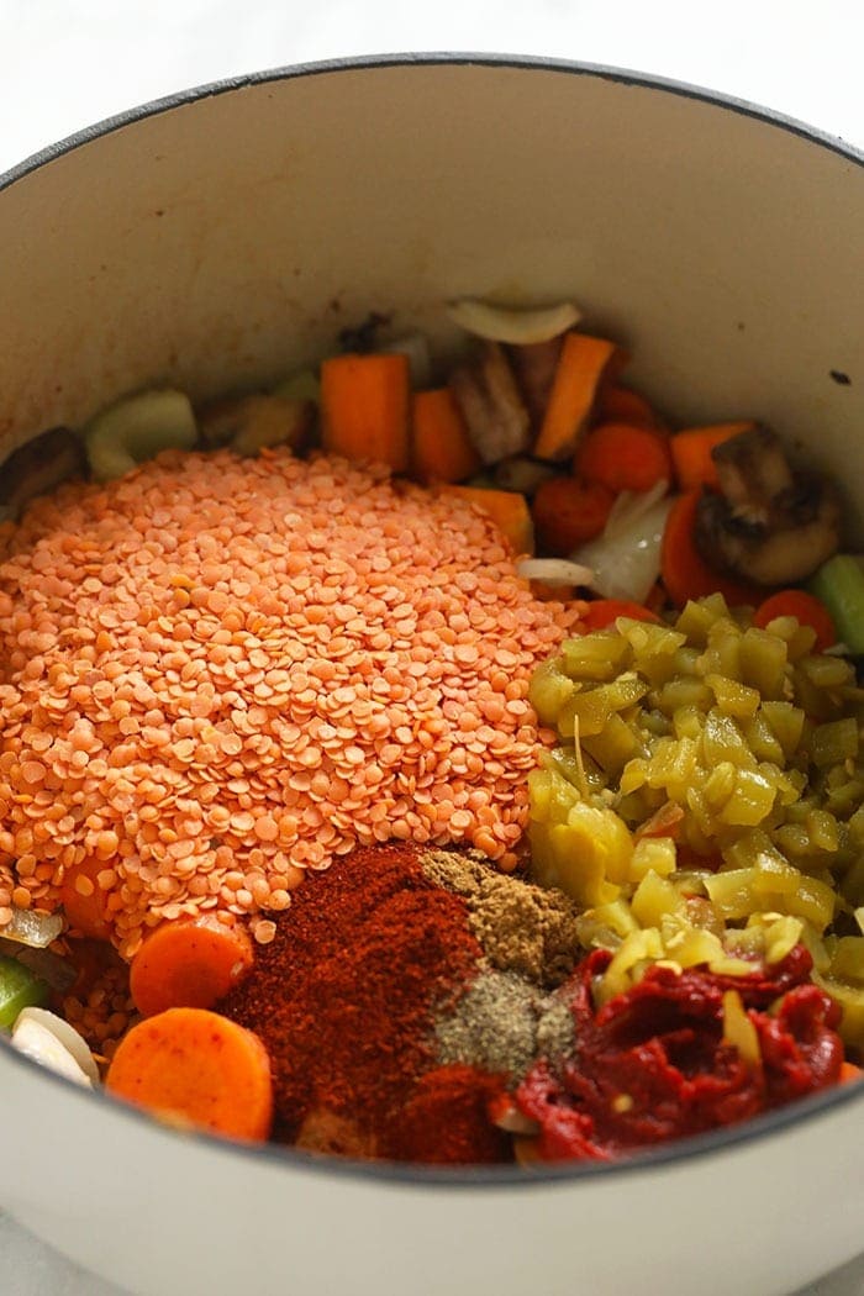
In the depth comparison of the celery piece located at x=138, y=432 and the carrot slice located at x=195, y=1071, the closer one is the carrot slice.
The distance between the lens and the mushroom slice located at x=765, y=514 is 54.4 cm.
Measured from the camera, the onion piece located at x=514, y=321 is 55.8 cm away.
The garlic clove located at x=62, y=1038 is at a depth of 47.6 cm.
Going straight from the mushroom slice located at x=765, y=514 to the onion piece located at x=514, y=321 covers 7.5 cm.
Checking the spot at pixel x=715, y=955 against the spot at pixel x=291, y=352, the farther from the camera turns out to be the spot at pixel x=291, y=352.
The Euclidean distance from the celery piece located at x=138, y=432 to the carrot slice located at x=195, y=1071 measures 16.8 cm.
